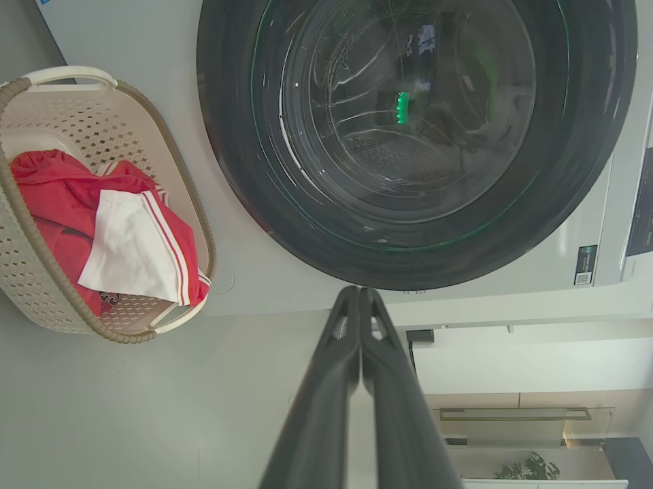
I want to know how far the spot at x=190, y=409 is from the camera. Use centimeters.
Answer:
58.4 centimeters
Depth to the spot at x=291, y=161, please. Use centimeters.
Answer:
42.3 centimeters
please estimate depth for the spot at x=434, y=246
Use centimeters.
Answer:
42.2 centimeters
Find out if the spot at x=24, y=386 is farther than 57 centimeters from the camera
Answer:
no
